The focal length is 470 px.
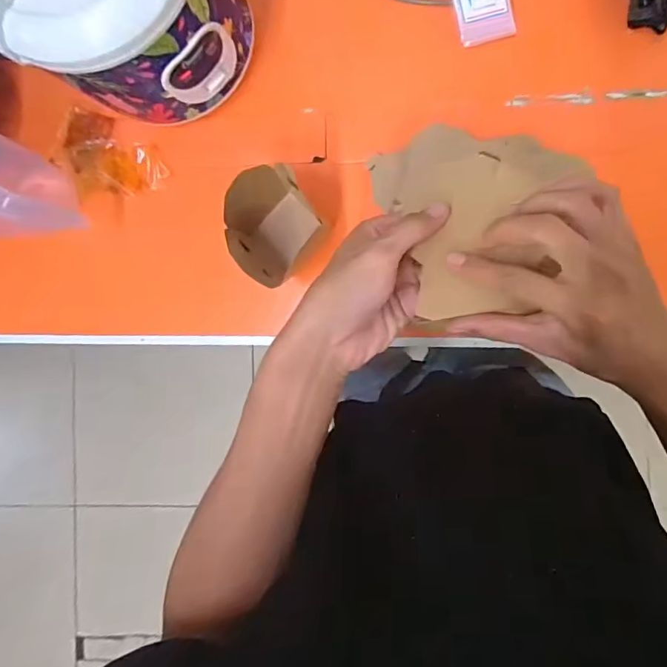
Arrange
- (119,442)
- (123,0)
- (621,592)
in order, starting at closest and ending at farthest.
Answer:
(621,592) → (123,0) → (119,442)

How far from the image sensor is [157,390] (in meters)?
1.815

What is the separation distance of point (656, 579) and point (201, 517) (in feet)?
1.163

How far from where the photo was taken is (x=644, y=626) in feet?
1.164

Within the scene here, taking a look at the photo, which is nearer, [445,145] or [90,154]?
[445,145]

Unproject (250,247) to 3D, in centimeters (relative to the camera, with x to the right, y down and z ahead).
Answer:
(-10.6, -12.0, 63.4)

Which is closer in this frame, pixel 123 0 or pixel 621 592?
pixel 621 592

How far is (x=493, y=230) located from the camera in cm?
28.4

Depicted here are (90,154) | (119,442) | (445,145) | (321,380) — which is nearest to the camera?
(321,380)

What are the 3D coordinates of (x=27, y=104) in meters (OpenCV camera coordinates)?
(-0.459, -0.357, 0.748)

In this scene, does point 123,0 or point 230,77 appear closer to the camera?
point 123,0

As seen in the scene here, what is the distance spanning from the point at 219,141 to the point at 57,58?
263 millimetres

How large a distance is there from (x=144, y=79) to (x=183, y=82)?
0.136ft

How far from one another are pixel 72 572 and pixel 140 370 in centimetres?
62.3

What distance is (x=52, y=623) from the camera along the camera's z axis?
1626 mm

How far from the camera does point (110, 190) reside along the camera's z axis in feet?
2.321

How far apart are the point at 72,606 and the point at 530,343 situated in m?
1.800

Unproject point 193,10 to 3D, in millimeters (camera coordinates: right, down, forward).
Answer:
(-149, -353, 493)

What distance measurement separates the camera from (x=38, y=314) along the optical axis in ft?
2.656

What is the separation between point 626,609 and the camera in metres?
0.366

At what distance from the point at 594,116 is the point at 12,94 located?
93.4 centimetres

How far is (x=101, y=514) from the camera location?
171.6 cm

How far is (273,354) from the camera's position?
34.2 centimetres
